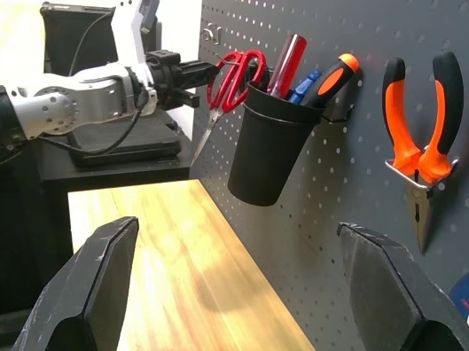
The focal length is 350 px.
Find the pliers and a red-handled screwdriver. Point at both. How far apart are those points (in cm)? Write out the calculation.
Pliers: pixel (423, 168), depth ≈ 26.0 cm
Red-handled screwdriver: pixel (332, 80), depth ≈ 33.4 cm
Offset across the image ≈ 10.3 cm
Depth offset = 33.4 - 26.0 = 7.4 cm
Distance = √(offset across the image² + depth offset²) = √(10.3² + 7.4²) = 12.7 cm
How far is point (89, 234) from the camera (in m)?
0.629
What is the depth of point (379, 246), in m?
0.098
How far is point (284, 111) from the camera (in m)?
0.321
